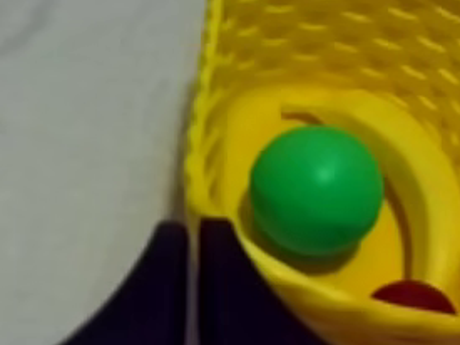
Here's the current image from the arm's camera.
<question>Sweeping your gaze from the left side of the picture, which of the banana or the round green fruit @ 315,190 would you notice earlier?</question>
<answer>The round green fruit</answer>
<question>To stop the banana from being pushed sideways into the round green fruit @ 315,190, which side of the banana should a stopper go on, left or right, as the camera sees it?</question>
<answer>Left</answer>
